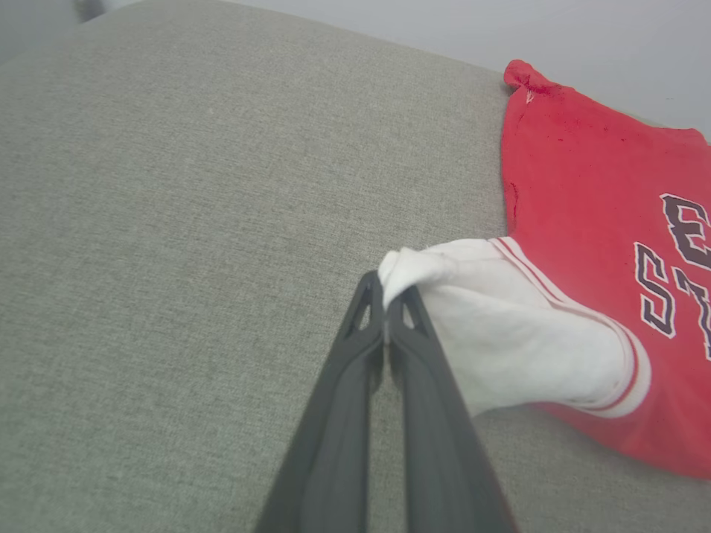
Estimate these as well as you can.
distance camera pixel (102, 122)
0.252 m
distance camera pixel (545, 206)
0.245 m
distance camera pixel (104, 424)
0.160 m
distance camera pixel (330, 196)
0.230 m
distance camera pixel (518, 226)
0.227 m
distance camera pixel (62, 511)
0.147 m
